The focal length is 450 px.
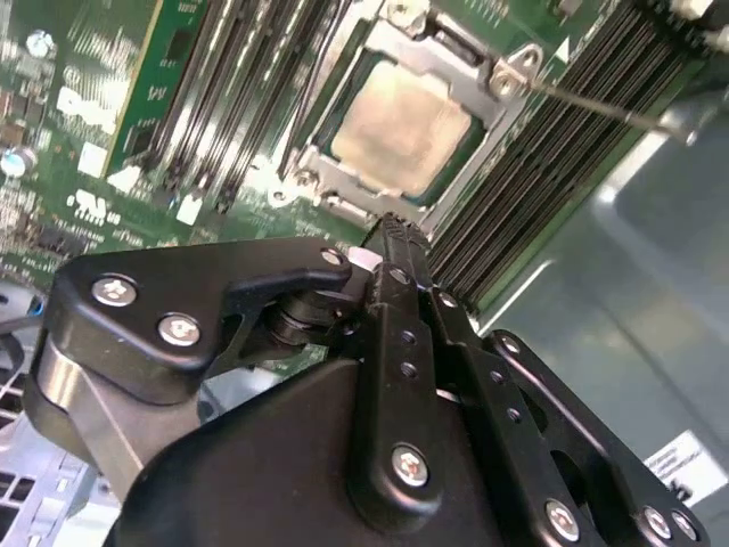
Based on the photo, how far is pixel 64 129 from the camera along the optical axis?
0.542 ft

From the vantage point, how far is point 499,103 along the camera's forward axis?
6.64 inches

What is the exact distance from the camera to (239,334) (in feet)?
0.315

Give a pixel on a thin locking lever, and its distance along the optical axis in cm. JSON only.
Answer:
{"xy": [604, 105], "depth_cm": 17.7}

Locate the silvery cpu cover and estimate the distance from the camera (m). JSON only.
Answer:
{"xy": [333, 184], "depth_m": 0.180}

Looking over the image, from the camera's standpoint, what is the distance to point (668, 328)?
0.149 metres

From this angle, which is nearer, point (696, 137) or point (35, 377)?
point (35, 377)

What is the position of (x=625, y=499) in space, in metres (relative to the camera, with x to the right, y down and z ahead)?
(0.048, 0.041, 0.081)

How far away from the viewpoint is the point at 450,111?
0.167 metres

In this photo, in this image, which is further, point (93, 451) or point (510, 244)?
point (510, 244)

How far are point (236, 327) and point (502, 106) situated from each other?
0.434ft

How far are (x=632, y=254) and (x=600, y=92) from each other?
0.064 meters

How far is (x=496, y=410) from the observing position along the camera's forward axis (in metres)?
0.082

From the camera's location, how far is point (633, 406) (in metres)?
0.149

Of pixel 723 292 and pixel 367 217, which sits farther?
pixel 367 217

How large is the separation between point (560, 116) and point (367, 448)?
163mm

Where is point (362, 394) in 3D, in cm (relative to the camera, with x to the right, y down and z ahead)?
(0.0, 2.1, 7.7)

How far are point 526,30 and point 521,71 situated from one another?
0.045 feet

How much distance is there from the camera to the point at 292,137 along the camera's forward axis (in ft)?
0.564
